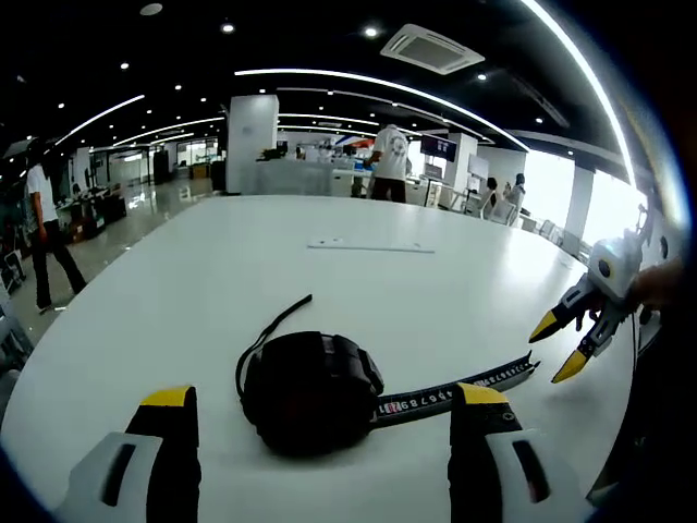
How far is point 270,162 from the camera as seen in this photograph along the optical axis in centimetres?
96.3

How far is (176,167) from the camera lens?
4656 millimetres

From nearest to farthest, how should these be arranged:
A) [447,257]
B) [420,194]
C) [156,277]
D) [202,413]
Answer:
[202,413] < [156,277] < [447,257] < [420,194]

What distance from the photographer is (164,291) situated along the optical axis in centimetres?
27.2

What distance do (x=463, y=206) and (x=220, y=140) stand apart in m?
5.920

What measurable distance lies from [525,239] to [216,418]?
1385mm

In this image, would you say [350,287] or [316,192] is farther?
[316,192]

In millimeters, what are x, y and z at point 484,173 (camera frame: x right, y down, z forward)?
(2887, -2030, 3567)

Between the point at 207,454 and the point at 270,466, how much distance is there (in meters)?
0.049

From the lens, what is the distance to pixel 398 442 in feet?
0.469

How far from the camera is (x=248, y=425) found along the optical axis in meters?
0.144

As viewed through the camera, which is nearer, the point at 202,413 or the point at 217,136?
the point at 202,413

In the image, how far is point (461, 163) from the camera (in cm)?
486.7

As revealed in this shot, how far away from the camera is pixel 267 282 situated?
0.326 metres

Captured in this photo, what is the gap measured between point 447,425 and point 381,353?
10.3 centimetres

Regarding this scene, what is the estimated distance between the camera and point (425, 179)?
3.765 m

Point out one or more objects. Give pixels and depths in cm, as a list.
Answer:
- case [310, 390]: 10.8 cm

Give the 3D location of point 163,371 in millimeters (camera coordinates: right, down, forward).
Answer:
(-170, 92, 166)
